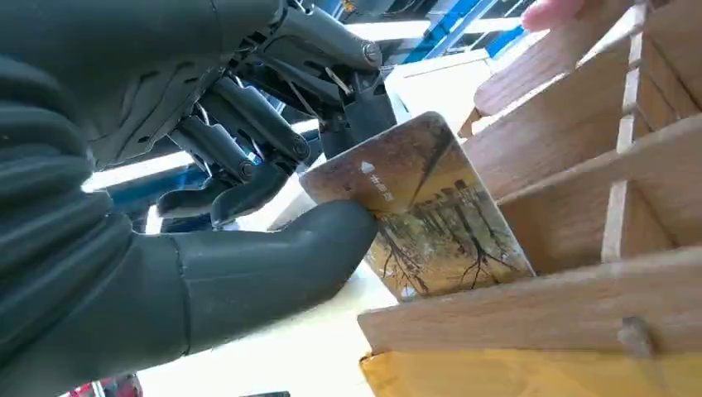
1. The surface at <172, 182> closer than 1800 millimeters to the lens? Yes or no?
no
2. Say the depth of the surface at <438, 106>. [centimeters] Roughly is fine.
43 centimeters.
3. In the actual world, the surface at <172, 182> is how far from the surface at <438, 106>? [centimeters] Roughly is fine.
Around 471 centimeters, point to point.
